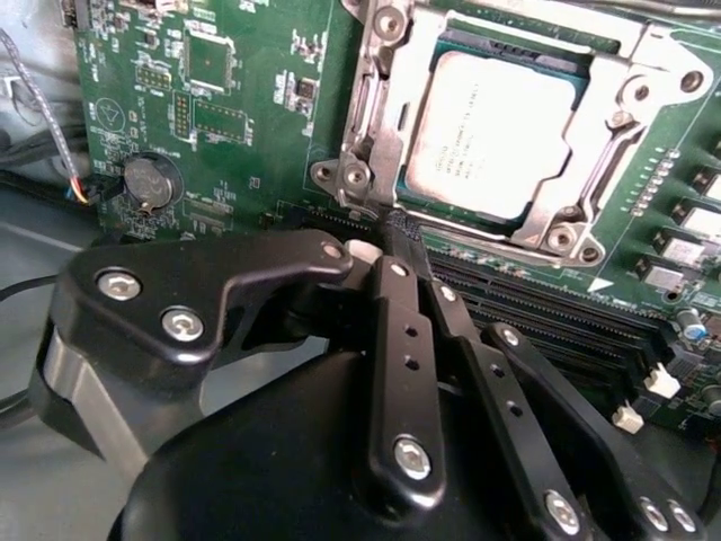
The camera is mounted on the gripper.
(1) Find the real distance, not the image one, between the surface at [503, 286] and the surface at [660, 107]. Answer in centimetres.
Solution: 7.1
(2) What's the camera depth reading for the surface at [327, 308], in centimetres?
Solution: 11.0
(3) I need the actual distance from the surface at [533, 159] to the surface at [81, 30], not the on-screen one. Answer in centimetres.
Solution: 15.2
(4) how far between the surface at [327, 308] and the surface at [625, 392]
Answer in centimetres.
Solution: 12.1
